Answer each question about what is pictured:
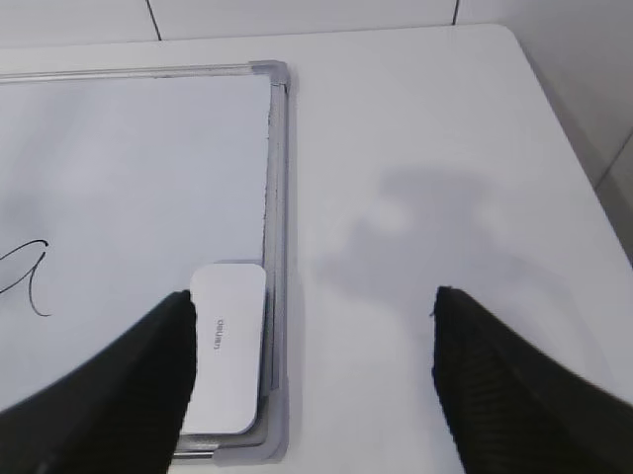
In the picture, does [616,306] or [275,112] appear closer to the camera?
[616,306]

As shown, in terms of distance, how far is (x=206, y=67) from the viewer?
62.2 cm

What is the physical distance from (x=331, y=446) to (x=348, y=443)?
0.012 meters

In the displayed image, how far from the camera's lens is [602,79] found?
30.26 inches

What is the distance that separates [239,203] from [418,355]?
0.730 feet

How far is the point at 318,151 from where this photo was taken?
53.4 cm

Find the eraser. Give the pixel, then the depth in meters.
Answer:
(228,349), 0.357 meters

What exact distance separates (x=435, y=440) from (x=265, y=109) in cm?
39.1

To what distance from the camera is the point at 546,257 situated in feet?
1.451

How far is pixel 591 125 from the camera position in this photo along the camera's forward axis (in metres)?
0.850

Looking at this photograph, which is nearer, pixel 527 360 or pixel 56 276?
pixel 527 360

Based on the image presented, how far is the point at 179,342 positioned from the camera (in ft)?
0.346

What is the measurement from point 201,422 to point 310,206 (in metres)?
0.228

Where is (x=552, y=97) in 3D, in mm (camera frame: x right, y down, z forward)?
(378, -197, 791)

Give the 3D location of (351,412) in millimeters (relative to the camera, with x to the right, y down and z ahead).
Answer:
(25, 147, 370)

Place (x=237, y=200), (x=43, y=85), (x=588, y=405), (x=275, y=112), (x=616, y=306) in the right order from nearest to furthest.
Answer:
1. (x=588, y=405)
2. (x=616, y=306)
3. (x=237, y=200)
4. (x=275, y=112)
5. (x=43, y=85)

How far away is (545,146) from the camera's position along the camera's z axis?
52.4cm

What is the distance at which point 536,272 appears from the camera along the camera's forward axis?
433 millimetres
